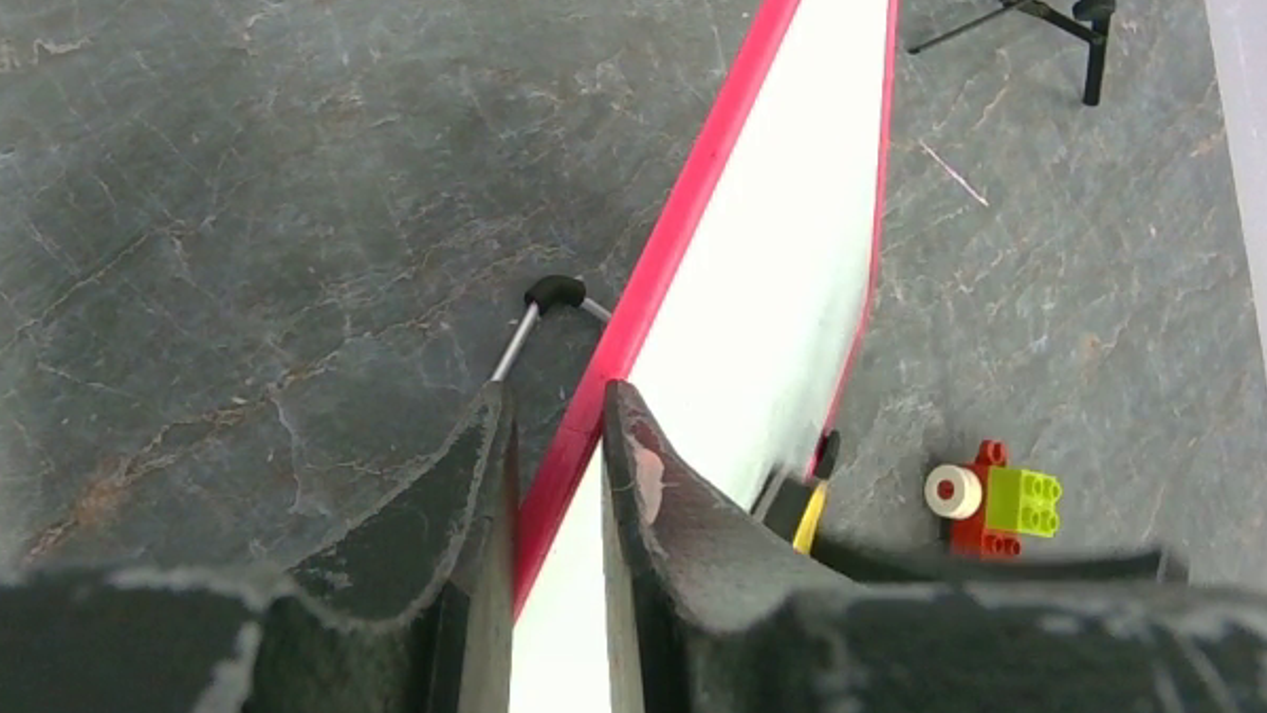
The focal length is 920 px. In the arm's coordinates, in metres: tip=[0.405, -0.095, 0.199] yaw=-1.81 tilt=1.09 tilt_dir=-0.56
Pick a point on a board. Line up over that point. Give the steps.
Board: at (739, 316)
Going straight down, the gripper lands at: (273, 399)
Offset right in the picture ≈ 0.065 m
Offset up in the picture ≈ 0.019 m
Picture right, in the arm's axes = (cos(yaw), sin(yaw)) = (cos(-1.81), sin(-1.81)) = (-0.237, -0.972)
Picture up, in the arm's axes = (-sin(yaw), cos(yaw)) = (0.972, -0.237)
Move = offset right × picture right + offset up × picture up = 0.065 × (-0.237, -0.972) + 0.019 × (0.972, -0.237) = (0.003, -0.068) m
Target = tip + move = (0.405, -0.095) + (0.003, -0.068) = (0.408, -0.163) m
Distance to move = √(0.003² + (-0.068)²) = 0.068 m
Already lined up (within 0.02 m)? 0.068 ≥ 0.02, so no
